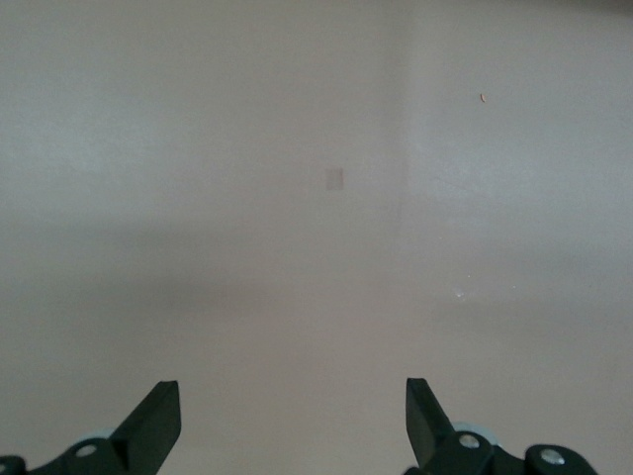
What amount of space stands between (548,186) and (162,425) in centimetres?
57.6

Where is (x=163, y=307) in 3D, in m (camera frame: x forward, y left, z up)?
(0.548, 0.223, -0.094)

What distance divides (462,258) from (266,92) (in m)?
0.359

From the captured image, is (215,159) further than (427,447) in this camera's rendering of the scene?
Yes

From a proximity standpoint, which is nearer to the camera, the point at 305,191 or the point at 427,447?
the point at 427,447

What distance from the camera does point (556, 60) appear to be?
1.708 ft

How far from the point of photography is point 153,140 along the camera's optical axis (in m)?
0.518

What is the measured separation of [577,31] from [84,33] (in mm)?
658

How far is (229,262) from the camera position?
54.2 centimetres

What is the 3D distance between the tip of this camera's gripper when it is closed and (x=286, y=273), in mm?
384

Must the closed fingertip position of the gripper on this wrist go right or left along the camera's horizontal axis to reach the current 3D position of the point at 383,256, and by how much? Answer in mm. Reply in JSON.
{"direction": "right", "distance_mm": 101}

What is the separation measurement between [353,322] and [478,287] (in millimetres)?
189

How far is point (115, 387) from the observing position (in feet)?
1.838

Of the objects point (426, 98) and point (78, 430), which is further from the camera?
point (78, 430)

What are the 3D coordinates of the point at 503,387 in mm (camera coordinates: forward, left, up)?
(578, -280, -221)

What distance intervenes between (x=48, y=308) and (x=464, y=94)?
65.6 centimetres

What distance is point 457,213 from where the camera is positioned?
54.3 cm

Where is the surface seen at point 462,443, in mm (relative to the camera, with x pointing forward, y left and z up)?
(102, -38, -54)

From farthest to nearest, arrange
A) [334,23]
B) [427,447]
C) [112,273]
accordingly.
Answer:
1. [112,273]
2. [334,23]
3. [427,447]

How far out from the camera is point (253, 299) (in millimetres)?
550

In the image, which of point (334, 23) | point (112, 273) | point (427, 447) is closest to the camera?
point (427, 447)

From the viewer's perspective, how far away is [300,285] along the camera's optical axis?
21.62 inches

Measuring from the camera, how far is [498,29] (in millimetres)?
513

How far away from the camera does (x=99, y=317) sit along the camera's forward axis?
0.546 m

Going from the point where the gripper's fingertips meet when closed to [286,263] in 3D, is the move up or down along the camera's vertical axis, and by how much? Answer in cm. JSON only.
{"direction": "up", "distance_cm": 3.1}

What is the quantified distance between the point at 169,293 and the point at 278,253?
0.166 meters

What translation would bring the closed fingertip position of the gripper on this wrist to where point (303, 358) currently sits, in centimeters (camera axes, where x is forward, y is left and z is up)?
(39.9, 1.4, -11.0)
